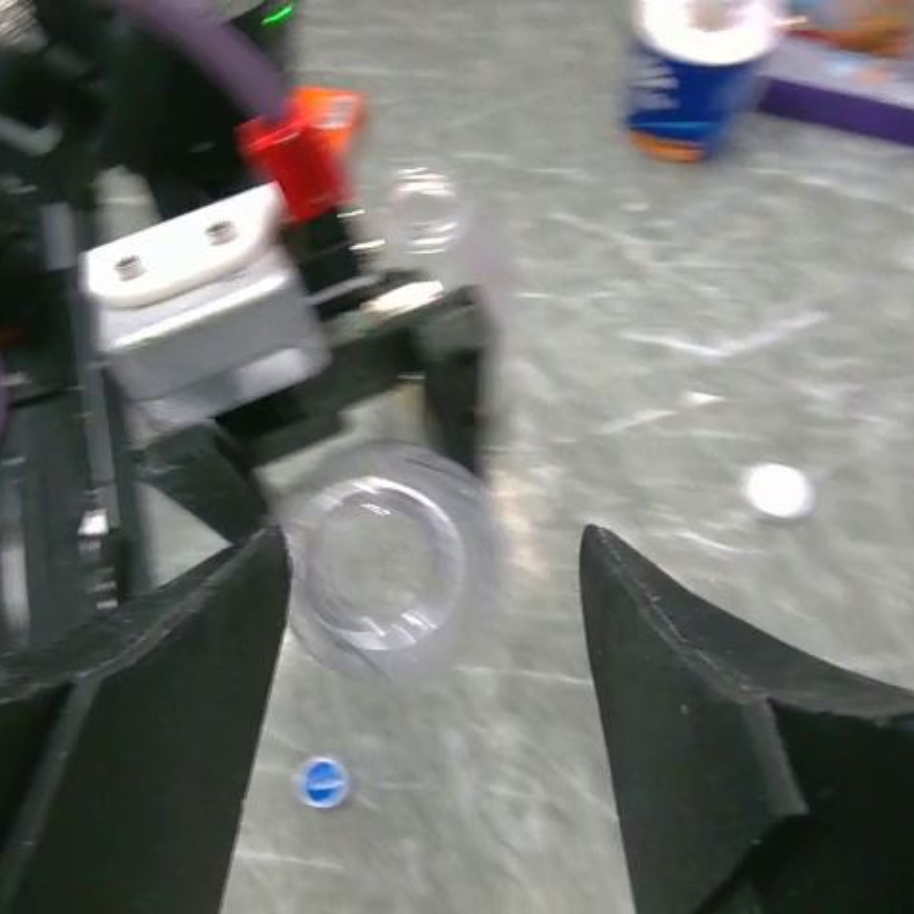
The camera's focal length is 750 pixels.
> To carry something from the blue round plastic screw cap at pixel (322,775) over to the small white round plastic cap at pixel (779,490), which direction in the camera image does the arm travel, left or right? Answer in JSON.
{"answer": "right"}
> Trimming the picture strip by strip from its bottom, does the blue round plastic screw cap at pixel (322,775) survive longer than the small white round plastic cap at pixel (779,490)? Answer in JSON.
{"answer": "no"}
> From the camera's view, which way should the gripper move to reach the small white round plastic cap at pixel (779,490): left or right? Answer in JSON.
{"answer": "right"}
